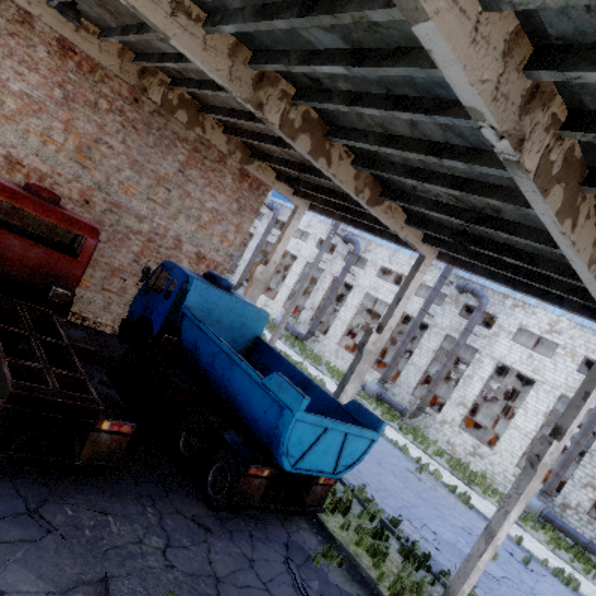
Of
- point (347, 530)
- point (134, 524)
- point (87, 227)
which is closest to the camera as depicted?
point (134, 524)

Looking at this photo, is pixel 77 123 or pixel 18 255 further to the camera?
pixel 77 123

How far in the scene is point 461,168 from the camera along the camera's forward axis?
29.6ft

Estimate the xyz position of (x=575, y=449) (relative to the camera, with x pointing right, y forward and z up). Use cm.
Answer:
(1497, 2390, -817)

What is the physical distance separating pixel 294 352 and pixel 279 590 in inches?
1127

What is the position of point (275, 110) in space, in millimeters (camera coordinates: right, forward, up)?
(-399, 10373, 3702)

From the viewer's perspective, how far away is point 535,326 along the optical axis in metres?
29.3

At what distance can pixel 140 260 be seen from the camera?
17893 millimetres

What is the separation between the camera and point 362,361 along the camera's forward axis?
14446 mm

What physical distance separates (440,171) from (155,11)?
18.5 ft

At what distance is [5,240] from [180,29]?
6554 millimetres

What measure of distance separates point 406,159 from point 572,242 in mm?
4266

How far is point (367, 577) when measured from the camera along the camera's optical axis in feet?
33.0

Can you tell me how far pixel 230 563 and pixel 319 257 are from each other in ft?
84.5

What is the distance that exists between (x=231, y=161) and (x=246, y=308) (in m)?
6.60

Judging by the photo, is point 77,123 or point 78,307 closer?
point 77,123

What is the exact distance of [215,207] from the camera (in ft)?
61.6

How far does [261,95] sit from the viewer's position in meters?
10.1

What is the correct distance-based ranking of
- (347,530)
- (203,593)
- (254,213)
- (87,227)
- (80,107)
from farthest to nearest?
(254,213), (80,107), (87,227), (347,530), (203,593)

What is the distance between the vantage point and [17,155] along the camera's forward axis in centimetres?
1508

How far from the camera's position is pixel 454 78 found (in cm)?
491

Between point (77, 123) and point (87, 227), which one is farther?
point (77, 123)

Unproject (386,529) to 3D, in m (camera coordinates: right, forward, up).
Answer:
(2.64, 13.32, -6.88)
